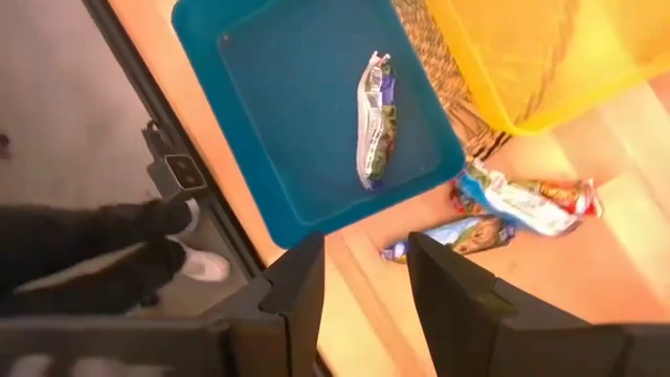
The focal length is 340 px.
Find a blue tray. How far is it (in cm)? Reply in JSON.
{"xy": [277, 51], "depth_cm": 36.1}
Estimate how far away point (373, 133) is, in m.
0.320
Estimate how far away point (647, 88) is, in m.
0.315
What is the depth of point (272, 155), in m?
0.366
